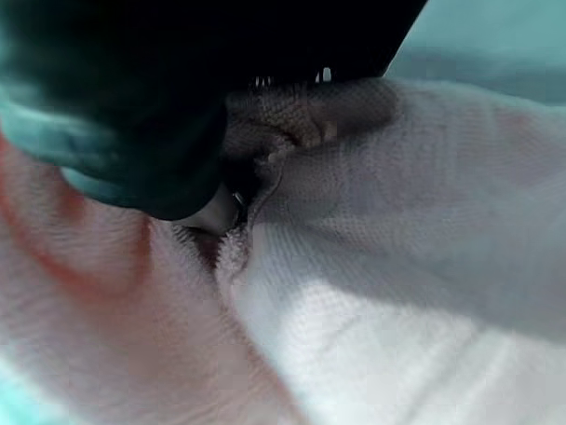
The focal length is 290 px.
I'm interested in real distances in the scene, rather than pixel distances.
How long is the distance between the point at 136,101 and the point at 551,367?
0.600ft

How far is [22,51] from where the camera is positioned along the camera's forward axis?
0.161ft

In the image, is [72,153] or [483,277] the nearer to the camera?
[72,153]

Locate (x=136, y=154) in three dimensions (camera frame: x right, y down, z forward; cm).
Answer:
(-3.5, -1.4, 6.9)

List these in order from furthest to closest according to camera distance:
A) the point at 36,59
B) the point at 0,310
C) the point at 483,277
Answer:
the point at 483,277
the point at 0,310
the point at 36,59

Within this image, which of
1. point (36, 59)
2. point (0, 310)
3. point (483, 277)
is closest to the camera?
point (36, 59)

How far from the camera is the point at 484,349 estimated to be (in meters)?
0.129

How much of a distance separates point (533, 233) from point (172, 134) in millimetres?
154

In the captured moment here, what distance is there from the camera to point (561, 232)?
0.134 metres

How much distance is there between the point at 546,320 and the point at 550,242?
0.033m

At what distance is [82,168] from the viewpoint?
0.071 m

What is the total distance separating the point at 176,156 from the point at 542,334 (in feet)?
0.537

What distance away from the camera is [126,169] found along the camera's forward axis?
0.236 ft

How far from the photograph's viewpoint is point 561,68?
6.07 inches

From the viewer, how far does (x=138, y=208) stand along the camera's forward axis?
8.3 cm

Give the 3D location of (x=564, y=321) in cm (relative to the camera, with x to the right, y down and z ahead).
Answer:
(11.9, 4.6, 13.0)

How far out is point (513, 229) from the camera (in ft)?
0.444

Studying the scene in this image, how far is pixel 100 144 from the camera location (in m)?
0.065

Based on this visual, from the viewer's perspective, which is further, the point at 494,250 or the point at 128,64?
the point at 494,250

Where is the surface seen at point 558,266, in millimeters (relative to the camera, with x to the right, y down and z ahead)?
(119, 23, 135)

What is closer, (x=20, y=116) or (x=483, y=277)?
(x=20, y=116)
